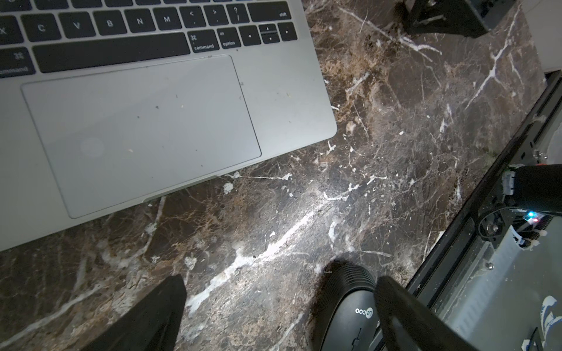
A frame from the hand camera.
If the arm is centered on the black wireless mouse @ (346, 317) and needs to be centered on the trackpad @ (137, 130), does it move left or right in the camera view? -> left
If this photo were flipped vertically, which side of the black wireless mouse @ (346, 317) would the trackpad @ (137, 130) appear on, right or left? -> left
